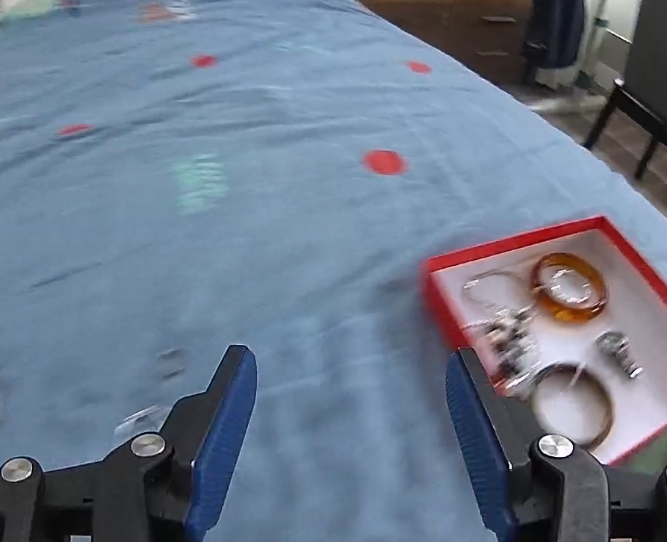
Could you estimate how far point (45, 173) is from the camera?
45.6cm

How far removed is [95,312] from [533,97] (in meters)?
1.87

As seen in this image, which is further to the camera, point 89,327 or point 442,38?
point 442,38

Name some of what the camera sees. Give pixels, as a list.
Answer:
- beaded string (509, 335)

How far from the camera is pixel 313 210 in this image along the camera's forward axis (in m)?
0.43

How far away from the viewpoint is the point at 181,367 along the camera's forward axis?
311mm

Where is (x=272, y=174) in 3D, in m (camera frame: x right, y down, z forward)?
(-0.064, -0.100, 0.471)

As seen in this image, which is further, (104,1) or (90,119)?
(104,1)

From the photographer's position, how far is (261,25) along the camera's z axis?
0.80 m

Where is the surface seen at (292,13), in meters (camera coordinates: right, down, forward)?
(-0.092, -0.547, 0.869)

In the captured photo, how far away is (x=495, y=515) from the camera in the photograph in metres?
0.07

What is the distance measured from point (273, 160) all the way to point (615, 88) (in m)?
0.99

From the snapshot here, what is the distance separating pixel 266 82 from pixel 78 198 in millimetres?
321

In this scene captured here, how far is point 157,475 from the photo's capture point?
72 millimetres

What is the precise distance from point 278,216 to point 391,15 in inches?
51.32

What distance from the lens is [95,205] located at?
422 mm

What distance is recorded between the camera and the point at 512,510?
0.221ft

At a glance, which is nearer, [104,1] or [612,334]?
[612,334]
